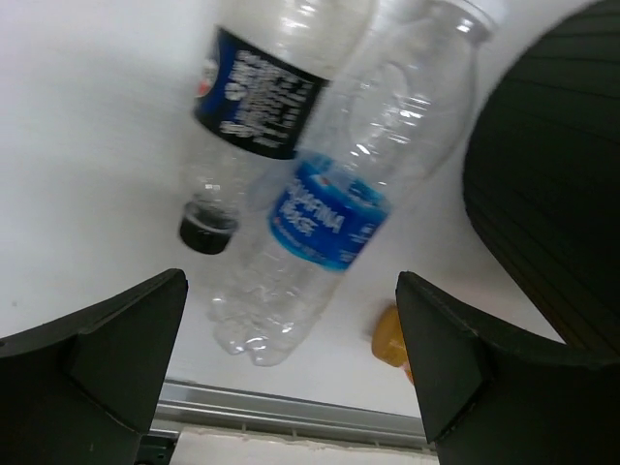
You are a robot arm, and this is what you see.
Find the depth of the black label. Roughly is fine. Answer: about 16 centimeters
Looking at the picture, what's the actual width of the black label? Roughly is fine. Answer: about 5 centimeters
